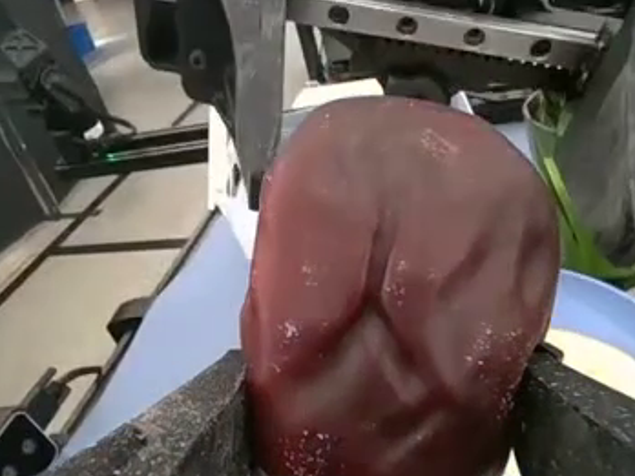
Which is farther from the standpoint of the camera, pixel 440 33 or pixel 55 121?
pixel 55 121

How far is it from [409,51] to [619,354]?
0.612ft

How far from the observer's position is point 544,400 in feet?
0.282

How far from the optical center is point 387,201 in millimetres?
90

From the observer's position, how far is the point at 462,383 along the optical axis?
0.284ft

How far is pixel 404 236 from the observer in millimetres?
89

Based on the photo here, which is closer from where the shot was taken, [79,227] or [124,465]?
[124,465]

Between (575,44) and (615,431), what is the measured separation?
14.0 cm

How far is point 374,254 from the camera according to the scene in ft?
0.290

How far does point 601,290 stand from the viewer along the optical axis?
0.309m

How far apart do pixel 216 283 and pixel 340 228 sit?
15.16 inches

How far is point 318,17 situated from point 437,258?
0.120 m

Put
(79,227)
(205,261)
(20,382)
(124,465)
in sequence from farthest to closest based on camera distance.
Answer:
1. (79,227)
2. (20,382)
3. (205,261)
4. (124,465)

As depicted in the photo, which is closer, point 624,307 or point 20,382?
point 624,307

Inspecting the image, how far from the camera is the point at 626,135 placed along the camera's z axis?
138mm

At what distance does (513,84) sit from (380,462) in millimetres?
146

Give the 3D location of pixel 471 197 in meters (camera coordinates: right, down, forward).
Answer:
(0.023, -0.006, 0.090)

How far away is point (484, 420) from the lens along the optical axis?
3.49 inches

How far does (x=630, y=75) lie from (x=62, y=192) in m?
3.033

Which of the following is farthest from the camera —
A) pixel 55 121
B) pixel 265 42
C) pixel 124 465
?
pixel 55 121

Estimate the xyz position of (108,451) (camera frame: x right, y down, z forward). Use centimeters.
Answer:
(-2.4, 2.4, 6.5)

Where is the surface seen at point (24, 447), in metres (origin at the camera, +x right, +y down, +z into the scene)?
(-0.166, 0.119, 0.327)

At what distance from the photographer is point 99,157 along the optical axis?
28.89 inches
